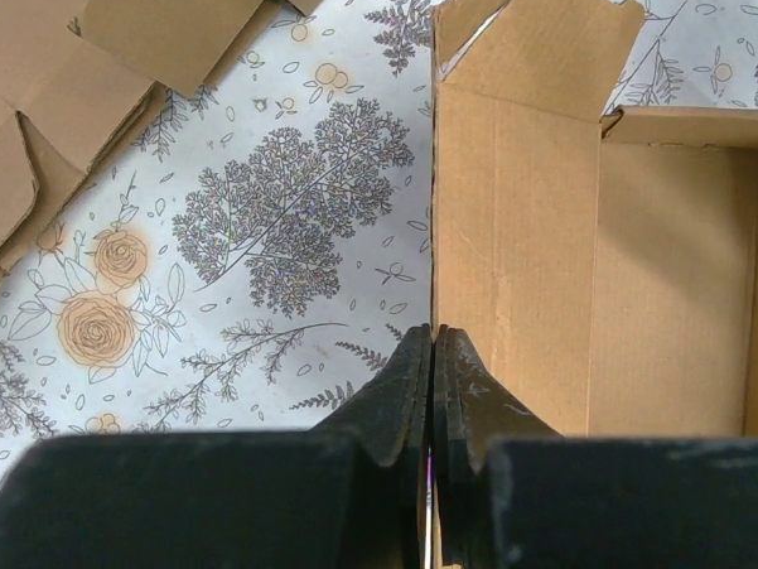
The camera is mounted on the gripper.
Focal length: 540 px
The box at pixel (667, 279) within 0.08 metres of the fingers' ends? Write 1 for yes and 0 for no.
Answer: 0
